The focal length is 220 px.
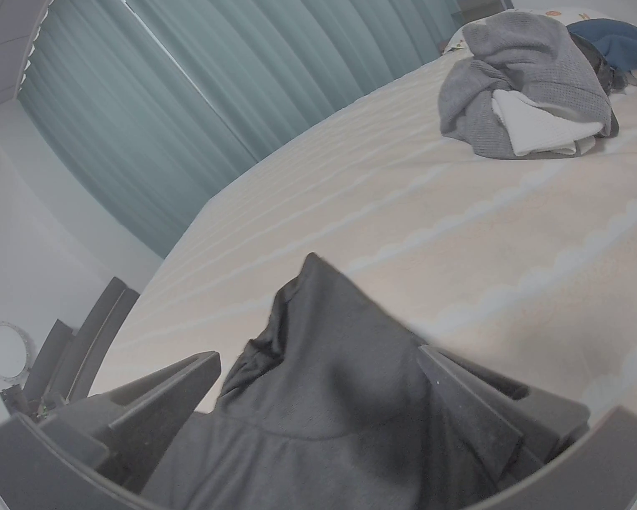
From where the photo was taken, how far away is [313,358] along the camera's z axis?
154 mm

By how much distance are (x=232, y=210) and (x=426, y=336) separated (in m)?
0.678

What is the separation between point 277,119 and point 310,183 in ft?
3.445

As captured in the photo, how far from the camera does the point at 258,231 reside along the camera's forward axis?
0.404 m

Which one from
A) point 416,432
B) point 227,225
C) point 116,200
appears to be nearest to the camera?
point 416,432

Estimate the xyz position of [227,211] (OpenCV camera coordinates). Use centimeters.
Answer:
(-32.4, -15.2, 71.7)

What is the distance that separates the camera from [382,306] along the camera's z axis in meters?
0.156

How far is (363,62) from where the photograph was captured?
36.69 inches

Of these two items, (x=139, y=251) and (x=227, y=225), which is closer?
(x=227, y=225)

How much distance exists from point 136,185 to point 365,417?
2.177 metres

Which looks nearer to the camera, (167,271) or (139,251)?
(167,271)

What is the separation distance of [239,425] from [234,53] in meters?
1.538

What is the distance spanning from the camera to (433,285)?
5.58 inches

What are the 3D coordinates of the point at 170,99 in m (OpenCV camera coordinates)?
(-0.964, -1.005, 1.023)

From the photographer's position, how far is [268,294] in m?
0.250

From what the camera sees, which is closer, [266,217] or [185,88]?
[266,217]

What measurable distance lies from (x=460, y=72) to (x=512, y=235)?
24.1cm

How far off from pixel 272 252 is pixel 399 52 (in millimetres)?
1379

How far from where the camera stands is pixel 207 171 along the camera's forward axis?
4.630 feet

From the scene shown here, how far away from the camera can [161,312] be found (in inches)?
17.72

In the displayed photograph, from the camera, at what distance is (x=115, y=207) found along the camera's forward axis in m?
1.538

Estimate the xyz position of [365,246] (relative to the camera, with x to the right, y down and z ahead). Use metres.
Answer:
(0.045, -0.008, 0.207)

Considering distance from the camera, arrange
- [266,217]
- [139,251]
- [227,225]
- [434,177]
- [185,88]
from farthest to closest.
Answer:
1. [139,251]
2. [185,88]
3. [227,225]
4. [266,217]
5. [434,177]
